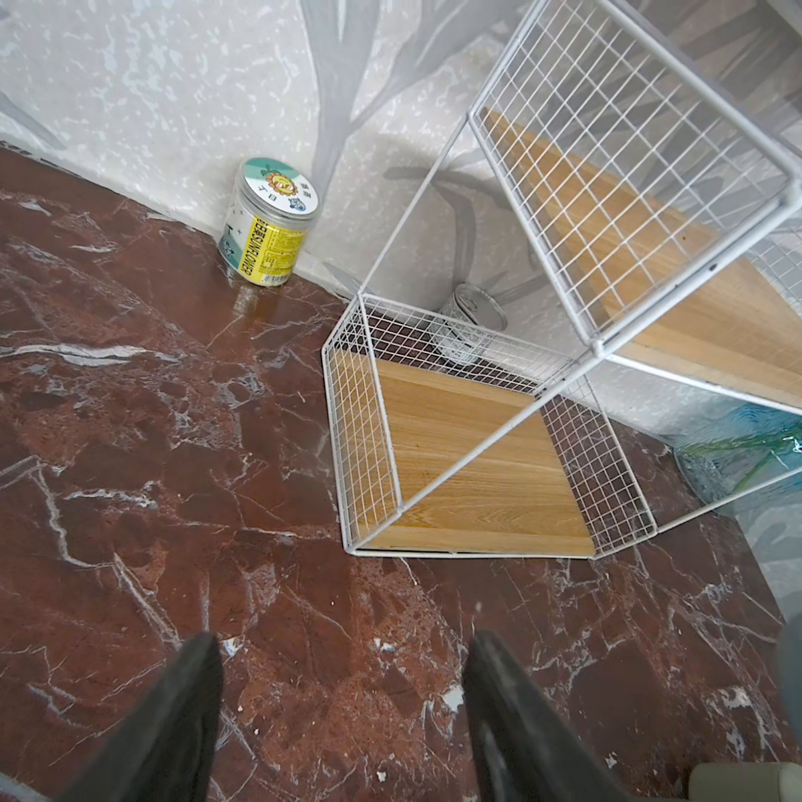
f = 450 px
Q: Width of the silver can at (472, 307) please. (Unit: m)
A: 0.092 meters
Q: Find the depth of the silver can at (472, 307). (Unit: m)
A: 0.530 meters
